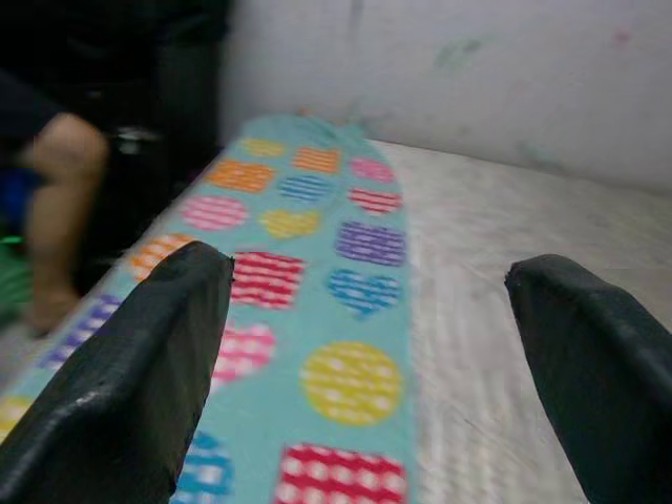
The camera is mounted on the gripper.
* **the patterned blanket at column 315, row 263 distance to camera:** 0.76m
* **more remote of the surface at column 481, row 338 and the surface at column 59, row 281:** the surface at column 59, row 281
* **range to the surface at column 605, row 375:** 0.07m
